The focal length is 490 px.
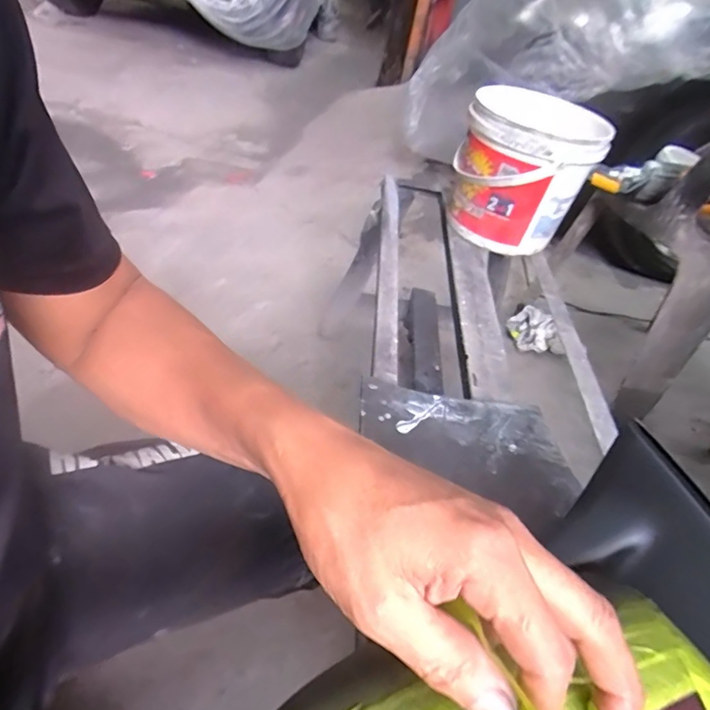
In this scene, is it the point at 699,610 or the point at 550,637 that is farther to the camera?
the point at 699,610

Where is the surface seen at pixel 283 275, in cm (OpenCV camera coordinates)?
(-19.3, -21.3, 132.4)

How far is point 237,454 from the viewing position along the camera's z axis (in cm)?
27.0

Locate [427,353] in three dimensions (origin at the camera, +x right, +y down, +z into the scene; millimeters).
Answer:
(132, -3, 897)

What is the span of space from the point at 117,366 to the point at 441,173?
175.1cm

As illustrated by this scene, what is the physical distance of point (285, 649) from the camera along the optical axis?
63.6 centimetres

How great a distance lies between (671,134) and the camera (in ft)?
4.266

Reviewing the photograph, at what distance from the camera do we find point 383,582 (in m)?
0.186

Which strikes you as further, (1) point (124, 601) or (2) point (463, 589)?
(1) point (124, 601)

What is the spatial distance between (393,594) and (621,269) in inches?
67.07

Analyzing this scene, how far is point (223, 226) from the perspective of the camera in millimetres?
1571

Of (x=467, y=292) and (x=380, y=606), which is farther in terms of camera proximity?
(x=467, y=292)

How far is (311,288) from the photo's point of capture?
1270 millimetres

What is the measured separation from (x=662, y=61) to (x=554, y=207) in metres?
0.767

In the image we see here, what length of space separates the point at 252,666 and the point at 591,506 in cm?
50.9

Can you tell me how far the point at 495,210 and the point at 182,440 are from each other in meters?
0.571

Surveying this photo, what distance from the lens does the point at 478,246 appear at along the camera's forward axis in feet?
2.486

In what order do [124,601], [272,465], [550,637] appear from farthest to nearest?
[124,601] → [272,465] → [550,637]

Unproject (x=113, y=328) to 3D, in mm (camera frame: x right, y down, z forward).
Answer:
(-161, -18, 329)

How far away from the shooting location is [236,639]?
2.119ft

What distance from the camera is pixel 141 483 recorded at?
0.460m

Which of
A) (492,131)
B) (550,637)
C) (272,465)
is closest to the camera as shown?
(550,637)

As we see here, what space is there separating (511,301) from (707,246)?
51.2 centimetres
